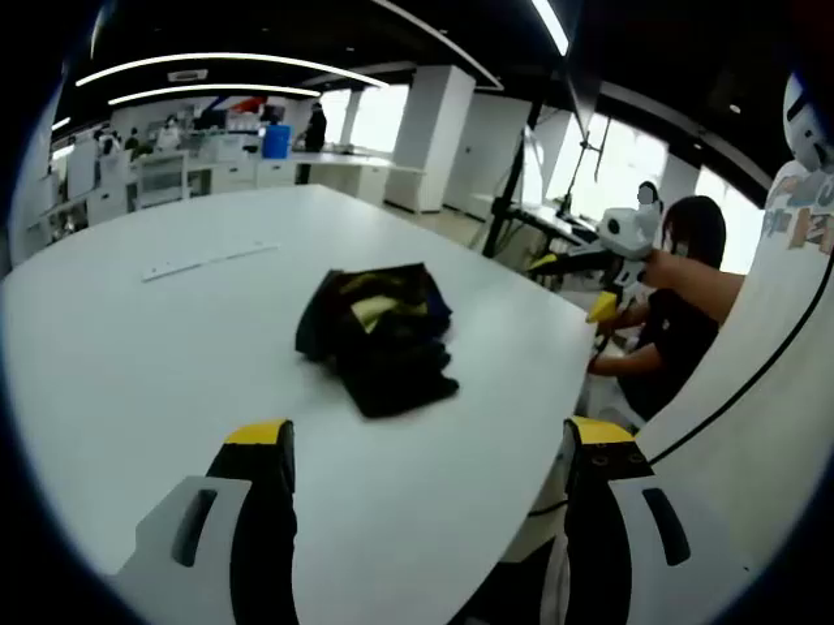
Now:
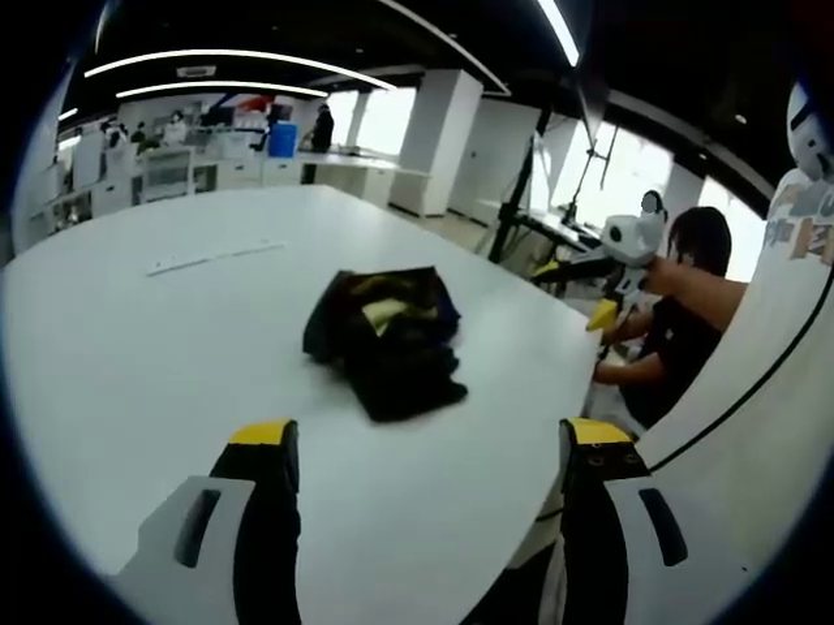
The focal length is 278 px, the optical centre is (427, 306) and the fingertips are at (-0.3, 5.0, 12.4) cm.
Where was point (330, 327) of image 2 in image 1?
[320, 326]
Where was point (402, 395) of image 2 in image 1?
[393, 391]
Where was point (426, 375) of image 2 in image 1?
[417, 371]
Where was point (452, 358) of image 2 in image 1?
[444, 353]
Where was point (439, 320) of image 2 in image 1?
[430, 316]
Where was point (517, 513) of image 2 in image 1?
[511, 508]
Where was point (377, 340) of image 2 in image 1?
[366, 337]
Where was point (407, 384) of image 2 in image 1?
[398, 380]
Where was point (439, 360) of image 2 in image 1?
[431, 355]
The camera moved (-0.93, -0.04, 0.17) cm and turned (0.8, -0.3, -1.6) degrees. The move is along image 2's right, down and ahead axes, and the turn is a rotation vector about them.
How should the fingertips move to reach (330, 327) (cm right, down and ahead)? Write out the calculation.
In image 1: (320, 326)
Lens distortion: small
Without the rotation = (320, 326) rotated by (-0.8, 0.3, 1.6) degrees = (321, 327)
Parallax in x = 321 - 330 = -9 px, too small to triangulate
Estimated depth ≈ 24.6 cm
Right of the camera ≈ -9.0 cm
Down from the camera ≈ 2.0 cm
From the fingertips = (right, down, depth) - fingertips = (-9.0, 2.0, 24.6) - (-0.3, 5.0, 12.4) = (-8.7, -3.0, 12.2) cm
Between the fingers? no
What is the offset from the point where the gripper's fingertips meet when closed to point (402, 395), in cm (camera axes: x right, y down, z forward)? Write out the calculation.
In image 1: (393, 391)
Lens distortion: small
Without the rotation = (393, 391) rotated by (-0.8, 0.3, 1.6) degrees = (392, 394)
Parallax in x = 392 - 402 = -10 px
Pixels from centre = 392 - 427 = -35 px
Depth = (focal length * move right - pixels from centre * move ahead) / parallax = (278 * (-0.93) - (-35) * 0.17) / (-10) = (-258.54 - (-5.95)) / (-10) = -252.59 / (-10) = 25.3 cm
Right of the camera ≈ -2.4 cm
Down from the camera ≈ 8.4 cm
From the fingertips = (right, down, depth) - fingertips = (-2.4, 8.4, 25.3) - (-0.3, 5.0, 12.4) = (-2.1, 3.4, 12.9) cm
Between the fingers? no
